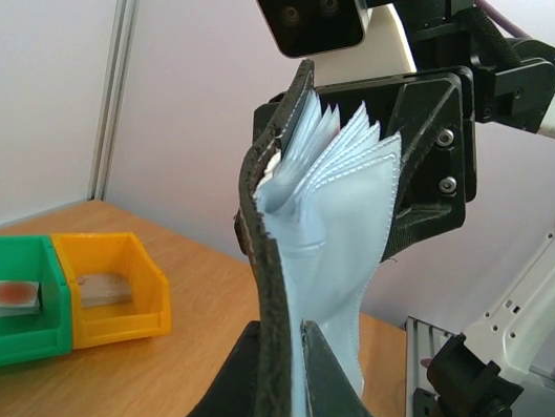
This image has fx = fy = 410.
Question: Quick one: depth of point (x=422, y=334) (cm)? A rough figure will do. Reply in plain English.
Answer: Point (x=422, y=334) lies at roughly 76 cm from the camera.

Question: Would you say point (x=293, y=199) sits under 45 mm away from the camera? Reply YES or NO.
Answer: NO

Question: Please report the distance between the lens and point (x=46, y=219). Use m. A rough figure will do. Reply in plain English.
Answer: Point (x=46, y=219) lies at roughly 0.78 m from the camera.

